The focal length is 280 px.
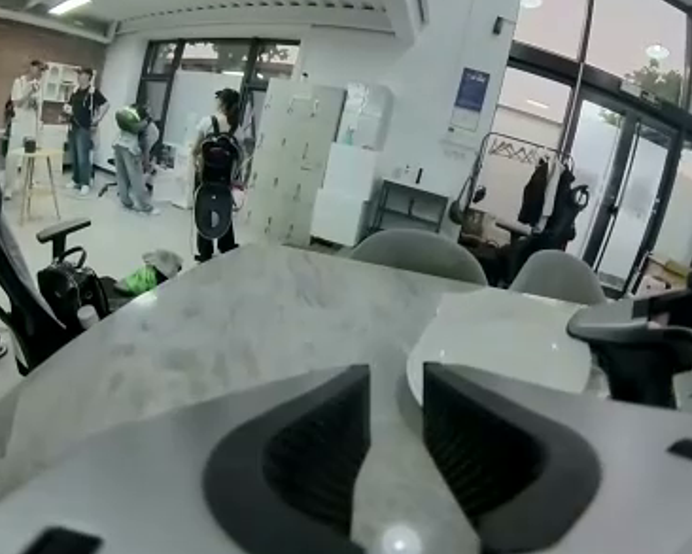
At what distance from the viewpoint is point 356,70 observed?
2713 millimetres

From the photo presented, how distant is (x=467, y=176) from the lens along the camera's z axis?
2.743m

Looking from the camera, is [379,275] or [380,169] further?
[380,169]

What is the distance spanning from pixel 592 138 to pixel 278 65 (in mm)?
4198

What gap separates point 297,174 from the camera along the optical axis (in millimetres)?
2892

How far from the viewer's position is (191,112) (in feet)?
12.231

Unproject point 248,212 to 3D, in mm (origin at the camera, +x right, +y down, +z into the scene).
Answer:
(-1145, -720, 3234)

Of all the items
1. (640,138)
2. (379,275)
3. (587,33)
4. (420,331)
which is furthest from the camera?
(640,138)

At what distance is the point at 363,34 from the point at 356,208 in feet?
6.836

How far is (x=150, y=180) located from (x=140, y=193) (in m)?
0.491

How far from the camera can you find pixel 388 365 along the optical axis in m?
0.290

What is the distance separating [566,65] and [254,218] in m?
4.162

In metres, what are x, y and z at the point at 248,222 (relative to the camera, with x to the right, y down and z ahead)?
(-1.149, -0.616, 3.271)

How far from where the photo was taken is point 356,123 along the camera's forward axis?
2.624m

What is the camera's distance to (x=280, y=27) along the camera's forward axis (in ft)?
9.253

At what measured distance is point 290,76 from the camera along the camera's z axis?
316.0 cm

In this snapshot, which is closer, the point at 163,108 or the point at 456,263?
the point at 456,263

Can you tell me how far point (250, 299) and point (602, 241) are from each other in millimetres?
4071

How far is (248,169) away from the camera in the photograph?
11.973 feet

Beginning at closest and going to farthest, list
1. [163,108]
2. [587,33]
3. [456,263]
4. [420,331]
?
[420,331] → [456,263] → [587,33] → [163,108]

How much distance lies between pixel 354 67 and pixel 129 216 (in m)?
3.177

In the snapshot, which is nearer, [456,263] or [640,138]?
[456,263]

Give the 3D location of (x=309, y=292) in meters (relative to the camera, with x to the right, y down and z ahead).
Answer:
(-0.051, 0.021, 0.401)
